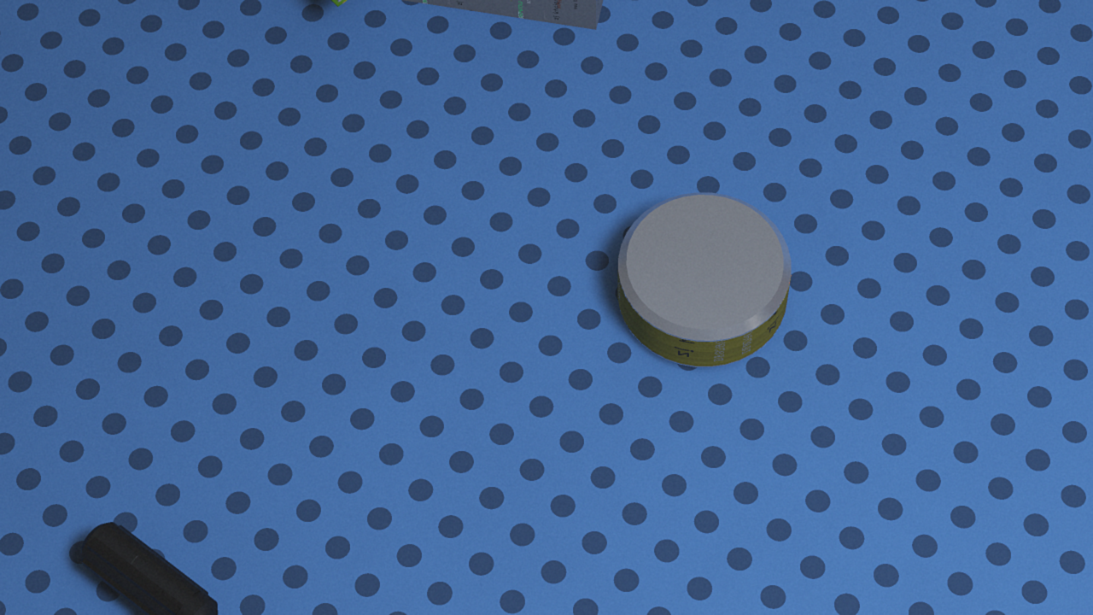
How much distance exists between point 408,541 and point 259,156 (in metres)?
0.236

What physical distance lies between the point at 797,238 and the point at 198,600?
0.354 meters

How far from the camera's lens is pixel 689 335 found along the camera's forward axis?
1094mm

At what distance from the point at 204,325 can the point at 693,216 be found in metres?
0.251

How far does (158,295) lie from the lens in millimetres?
1148

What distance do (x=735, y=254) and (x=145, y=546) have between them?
31.6 cm

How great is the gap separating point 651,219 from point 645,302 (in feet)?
0.156

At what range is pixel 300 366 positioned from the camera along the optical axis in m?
1.126

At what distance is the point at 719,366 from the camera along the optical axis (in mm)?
1117

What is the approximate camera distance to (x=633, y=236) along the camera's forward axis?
3.673 ft

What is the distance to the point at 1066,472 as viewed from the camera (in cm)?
109.0

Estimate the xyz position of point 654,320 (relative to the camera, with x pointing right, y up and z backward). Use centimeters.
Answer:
(5.2, -0.6, -109.8)

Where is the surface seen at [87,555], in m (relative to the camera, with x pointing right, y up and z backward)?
(-0.213, -0.115, -1.057)

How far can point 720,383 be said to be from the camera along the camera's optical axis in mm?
1117

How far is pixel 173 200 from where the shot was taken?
46.33 inches

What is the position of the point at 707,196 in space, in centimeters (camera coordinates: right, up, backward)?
(8.0, 5.5, -113.0)

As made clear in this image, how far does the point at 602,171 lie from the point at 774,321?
13.3 cm

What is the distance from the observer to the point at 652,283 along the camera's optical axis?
110.6 cm
